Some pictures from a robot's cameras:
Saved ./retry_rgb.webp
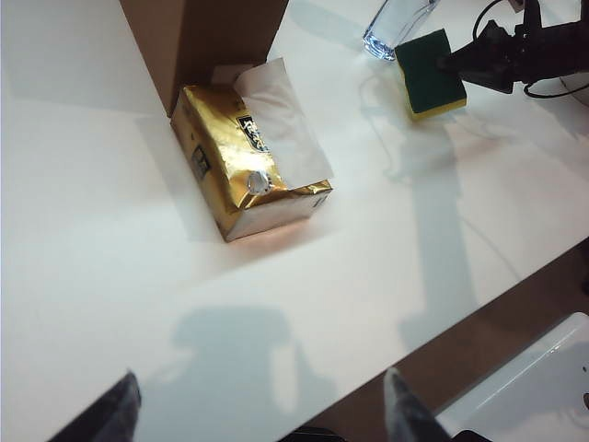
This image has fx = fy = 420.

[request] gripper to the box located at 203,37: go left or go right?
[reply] Left.
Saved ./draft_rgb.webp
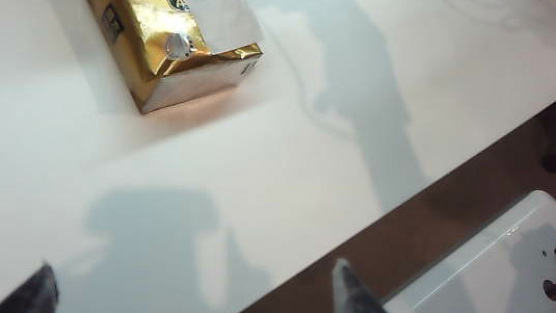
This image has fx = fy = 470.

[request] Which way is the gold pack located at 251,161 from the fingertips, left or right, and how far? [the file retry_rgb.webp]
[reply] 3.8cm to the left.
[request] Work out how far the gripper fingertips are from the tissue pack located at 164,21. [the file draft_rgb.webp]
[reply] 27.9cm.
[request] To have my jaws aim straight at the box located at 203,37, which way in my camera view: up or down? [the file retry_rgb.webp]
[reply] Up.
